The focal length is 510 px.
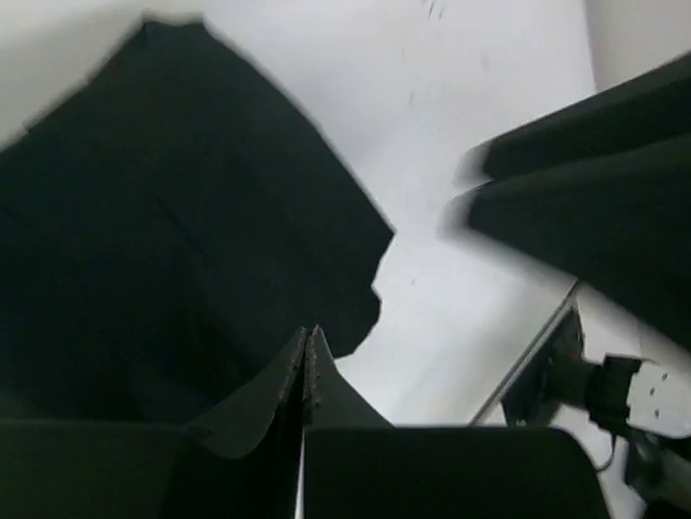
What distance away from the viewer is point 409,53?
43.9cm

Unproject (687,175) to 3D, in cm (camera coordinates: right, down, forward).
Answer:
(5.9, -1.4, 8.8)

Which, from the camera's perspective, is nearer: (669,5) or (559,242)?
(559,242)

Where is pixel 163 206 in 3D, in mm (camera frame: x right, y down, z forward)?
(-104, -31, 286)

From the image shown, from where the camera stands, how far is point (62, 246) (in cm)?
25.4

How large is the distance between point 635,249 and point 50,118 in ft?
0.898

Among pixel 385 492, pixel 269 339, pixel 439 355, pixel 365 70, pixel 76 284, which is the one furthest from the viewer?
pixel 439 355

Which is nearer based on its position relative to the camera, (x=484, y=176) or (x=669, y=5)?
(x=484, y=176)

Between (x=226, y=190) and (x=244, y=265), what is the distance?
48mm

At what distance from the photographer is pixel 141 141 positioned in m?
0.280

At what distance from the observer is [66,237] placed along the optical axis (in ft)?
0.837

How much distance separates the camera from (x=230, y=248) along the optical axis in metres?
0.313

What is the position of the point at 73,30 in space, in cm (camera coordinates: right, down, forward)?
(-14.7, -12.4, 26.9)

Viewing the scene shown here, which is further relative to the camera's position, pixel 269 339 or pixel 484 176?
pixel 269 339

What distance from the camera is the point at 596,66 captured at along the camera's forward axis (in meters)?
0.678

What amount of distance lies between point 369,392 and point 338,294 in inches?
4.31

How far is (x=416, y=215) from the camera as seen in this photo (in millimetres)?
457

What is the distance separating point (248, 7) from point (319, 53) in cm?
6.3

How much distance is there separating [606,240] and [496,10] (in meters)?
0.491

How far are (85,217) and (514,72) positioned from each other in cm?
45.7

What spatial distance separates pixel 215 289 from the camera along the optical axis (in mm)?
305

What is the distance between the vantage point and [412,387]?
1.557 ft

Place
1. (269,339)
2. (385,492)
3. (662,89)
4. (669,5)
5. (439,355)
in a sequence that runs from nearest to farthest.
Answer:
1. (385,492)
2. (662,89)
3. (269,339)
4. (439,355)
5. (669,5)
